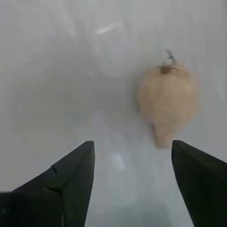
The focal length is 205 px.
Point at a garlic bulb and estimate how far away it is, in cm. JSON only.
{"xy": [167, 103], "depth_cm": 12.5}
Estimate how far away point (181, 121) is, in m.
0.137
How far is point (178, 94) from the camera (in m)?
0.125
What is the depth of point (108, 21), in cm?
14.2
